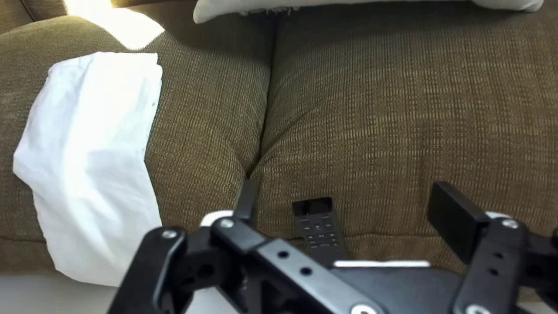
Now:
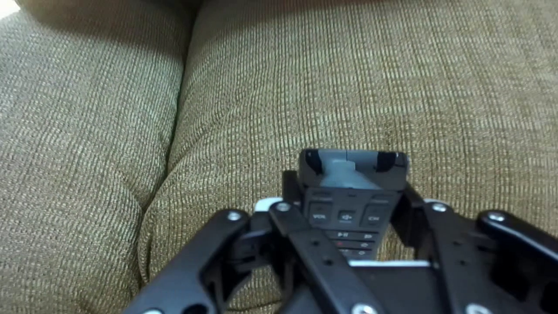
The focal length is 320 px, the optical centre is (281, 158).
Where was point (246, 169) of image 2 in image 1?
[323, 151]
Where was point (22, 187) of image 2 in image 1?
[181, 153]
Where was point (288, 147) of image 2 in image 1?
[353, 138]
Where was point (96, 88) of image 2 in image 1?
[219, 89]
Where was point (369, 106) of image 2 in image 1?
[411, 112]
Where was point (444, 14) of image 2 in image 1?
[477, 43]
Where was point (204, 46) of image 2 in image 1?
[289, 58]
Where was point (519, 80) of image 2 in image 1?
[528, 98]
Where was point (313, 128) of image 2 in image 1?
[370, 126]
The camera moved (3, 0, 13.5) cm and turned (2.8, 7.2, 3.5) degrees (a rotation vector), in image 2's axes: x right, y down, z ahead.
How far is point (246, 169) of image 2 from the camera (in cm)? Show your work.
Same point in image 1: (323, 151)
Lens distortion: small
Corrected for the turn = (323, 151) rotated by (-2.8, -7.2, -3.5) degrees = (283, 165)
Disparity in x = 283 - 246 = 37 px
Pixels from centre = 283 - 281 = 2 px
Depth = (focal length · move right - pixels from centre · move ahead) / disparity = (320 · 3 - 2 · 13.5) / 37 = (960 - 27) / 37 = 933 / 37 = 25.2 cm
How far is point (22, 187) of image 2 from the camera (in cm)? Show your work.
Same point in image 1: (181, 153)
Lens distortion: small
Corrected for the turn = (181, 153) rotated by (-2.8, -7.2, -3.5) degrees = (135, 176)
Disparity in x = 135 - 22 = 113 px
Pixels from centre = 135 - 281 = -146 px
Depth = (focal length · move right - pixels from centre · move ahead) / disparity = (320 · 3 - (-146) · 13.5) / 113 = (960 - (-1971)) / 113 = 2931 / 113 = 25.9 cm
